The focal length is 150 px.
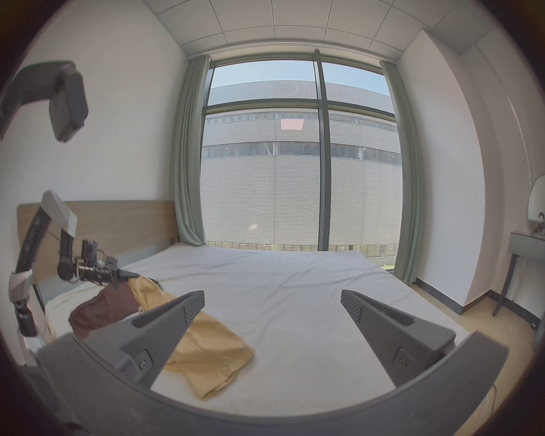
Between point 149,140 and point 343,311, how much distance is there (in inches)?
77.43

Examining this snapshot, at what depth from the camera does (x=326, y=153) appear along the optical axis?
4.394 feet

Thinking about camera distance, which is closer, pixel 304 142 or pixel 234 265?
pixel 234 265

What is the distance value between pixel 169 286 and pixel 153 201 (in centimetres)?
91.0

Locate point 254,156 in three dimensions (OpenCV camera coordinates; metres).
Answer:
(-0.192, -0.671, 1.530)

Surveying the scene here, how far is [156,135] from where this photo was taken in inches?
44.90

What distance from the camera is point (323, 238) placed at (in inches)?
56.11

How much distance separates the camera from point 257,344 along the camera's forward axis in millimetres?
393

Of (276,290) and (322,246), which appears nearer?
(276,290)

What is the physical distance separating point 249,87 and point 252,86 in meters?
0.038

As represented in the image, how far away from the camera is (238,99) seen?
1.464 meters

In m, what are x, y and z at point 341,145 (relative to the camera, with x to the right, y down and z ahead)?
(0.736, -0.771, 1.366)

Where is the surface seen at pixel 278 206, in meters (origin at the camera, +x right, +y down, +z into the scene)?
(0.069, -0.124, 1.562)

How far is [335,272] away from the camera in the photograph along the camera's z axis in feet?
3.042

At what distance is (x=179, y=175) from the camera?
4.514 feet

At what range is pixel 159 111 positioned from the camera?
3.585ft

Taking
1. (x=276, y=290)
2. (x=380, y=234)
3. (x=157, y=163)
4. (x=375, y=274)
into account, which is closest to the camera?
(x=276, y=290)

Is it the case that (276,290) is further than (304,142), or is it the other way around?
(304,142)

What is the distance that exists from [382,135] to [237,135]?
1679 millimetres

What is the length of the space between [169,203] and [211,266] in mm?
912

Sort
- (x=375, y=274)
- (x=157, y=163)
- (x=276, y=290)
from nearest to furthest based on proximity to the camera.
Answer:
(x=276, y=290) < (x=375, y=274) < (x=157, y=163)

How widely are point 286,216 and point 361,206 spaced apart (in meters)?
0.805

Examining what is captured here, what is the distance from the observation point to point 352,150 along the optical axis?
1358 mm
